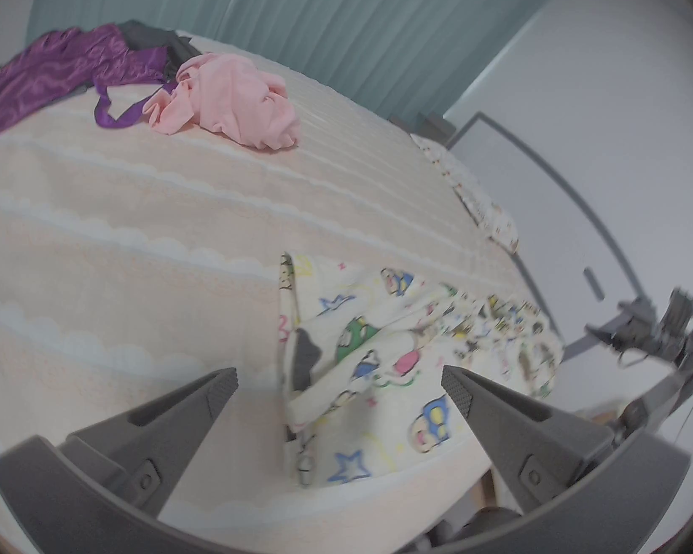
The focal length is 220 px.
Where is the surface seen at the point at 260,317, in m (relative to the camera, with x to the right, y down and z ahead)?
(-0.058, 0.028, 0.141)

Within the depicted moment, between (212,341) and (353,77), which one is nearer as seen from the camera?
(212,341)

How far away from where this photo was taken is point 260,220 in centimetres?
18.5

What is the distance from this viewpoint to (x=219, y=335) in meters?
0.118

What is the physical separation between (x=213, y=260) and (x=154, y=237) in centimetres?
4.7

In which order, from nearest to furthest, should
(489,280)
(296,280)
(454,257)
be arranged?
(296,280) < (454,257) < (489,280)

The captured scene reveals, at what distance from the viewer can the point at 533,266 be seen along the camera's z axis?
0.859 meters

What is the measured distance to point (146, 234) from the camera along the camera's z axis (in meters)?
0.117

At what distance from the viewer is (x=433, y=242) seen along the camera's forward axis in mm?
383

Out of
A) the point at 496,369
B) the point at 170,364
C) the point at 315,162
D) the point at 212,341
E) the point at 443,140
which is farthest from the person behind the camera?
the point at 443,140

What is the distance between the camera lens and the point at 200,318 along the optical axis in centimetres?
11.6

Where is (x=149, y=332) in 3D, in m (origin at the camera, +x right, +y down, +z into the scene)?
(-0.109, 0.033, 0.093)

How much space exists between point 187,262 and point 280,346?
0.085 meters

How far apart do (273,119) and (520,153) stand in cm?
139.1

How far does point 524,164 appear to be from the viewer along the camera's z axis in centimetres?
91.4

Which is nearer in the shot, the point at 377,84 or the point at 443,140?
the point at 377,84

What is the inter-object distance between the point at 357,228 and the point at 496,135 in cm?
146.4

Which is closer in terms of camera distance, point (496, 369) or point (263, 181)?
point (263, 181)

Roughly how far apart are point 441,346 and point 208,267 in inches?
8.21

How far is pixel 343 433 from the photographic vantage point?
4.22 inches

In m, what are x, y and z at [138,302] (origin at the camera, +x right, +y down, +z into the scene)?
(-0.122, 0.017, 0.096)

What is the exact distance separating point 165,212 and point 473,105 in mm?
1904

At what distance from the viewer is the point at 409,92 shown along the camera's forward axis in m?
1.256
